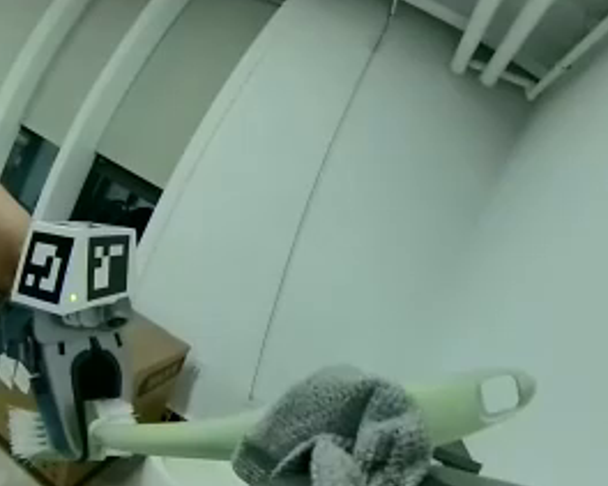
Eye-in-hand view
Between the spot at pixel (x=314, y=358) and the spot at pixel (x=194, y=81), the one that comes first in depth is the spot at pixel (x=314, y=358).
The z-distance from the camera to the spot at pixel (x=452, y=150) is 1.71 metres.
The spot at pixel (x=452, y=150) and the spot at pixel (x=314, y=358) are 1.33 metres apart.
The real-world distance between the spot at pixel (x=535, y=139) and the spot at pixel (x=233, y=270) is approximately 1.62 metres.
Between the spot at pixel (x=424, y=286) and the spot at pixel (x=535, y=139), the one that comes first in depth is the spot at pixel (x=535, y=139).
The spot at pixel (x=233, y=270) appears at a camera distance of 1.88 metres.
